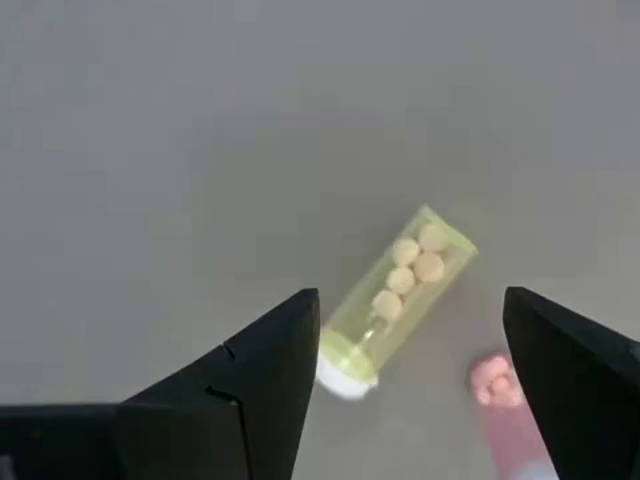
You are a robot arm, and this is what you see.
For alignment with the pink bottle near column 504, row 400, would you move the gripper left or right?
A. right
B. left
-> A. right
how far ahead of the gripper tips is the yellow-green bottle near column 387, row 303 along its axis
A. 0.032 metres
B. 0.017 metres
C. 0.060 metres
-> A. 0.032 metres
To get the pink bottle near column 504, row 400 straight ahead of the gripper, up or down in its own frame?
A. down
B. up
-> A. down
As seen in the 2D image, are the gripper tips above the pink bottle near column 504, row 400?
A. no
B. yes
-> B. yes
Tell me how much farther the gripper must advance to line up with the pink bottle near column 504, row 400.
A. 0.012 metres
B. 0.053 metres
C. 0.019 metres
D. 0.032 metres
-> D. 0.032 metres
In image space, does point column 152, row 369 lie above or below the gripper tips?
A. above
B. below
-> B. below
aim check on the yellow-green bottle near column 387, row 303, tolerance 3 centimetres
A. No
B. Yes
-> B. Yes
